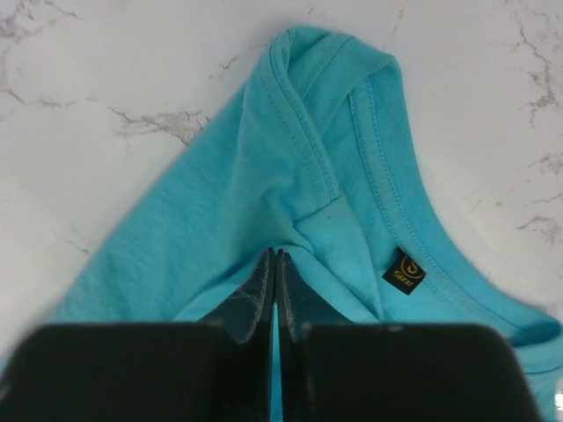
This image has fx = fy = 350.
(1) What's the small black label's width, in millimetres? Digits only.
Solution: 16
(2) Depth reading at the small black label, in millimetres? Digits only.
Solution: 163
(3) depth of the cloth
Measure in millimetres. Digits only.
Solution: 147
